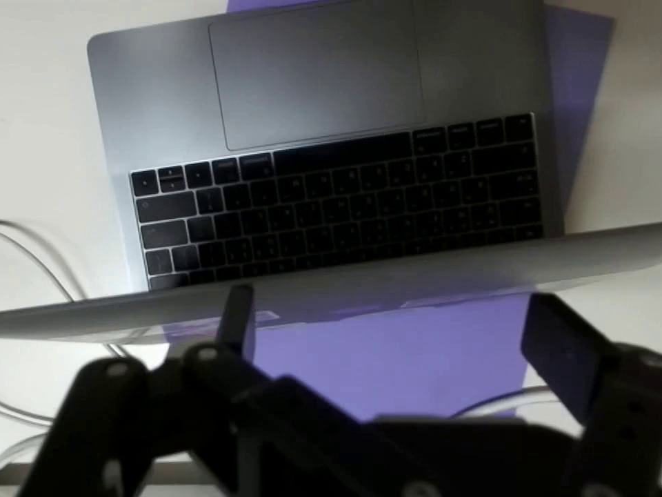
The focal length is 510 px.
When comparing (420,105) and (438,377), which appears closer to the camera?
(420,105)

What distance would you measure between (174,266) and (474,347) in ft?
0.741

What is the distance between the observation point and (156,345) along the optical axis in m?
0.369

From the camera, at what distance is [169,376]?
112 millimetres

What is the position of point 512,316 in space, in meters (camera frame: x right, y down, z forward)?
(0.131, 0.049, 0.375)

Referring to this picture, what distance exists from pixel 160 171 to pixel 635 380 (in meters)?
0.313

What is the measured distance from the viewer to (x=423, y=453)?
0.089 metres

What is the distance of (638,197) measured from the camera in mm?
370

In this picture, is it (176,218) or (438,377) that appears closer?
(176,218)

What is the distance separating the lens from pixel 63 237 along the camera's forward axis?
0.358 metres

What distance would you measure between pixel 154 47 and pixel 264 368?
0.795 ft

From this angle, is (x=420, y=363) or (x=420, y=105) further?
(x=420, y=363)

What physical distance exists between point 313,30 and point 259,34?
37mm

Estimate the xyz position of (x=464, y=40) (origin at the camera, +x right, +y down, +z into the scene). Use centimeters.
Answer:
(9.0, -14.1, 34.9)

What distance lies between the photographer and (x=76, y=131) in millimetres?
350

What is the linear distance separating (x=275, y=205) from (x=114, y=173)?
0.117 metres

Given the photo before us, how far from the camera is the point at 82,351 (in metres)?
0.367

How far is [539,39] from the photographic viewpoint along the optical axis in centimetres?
35.2

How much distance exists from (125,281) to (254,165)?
128 mm

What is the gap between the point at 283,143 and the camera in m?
0.351

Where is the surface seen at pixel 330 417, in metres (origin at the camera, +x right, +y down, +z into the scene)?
(0.000, 0.029, 0.088)
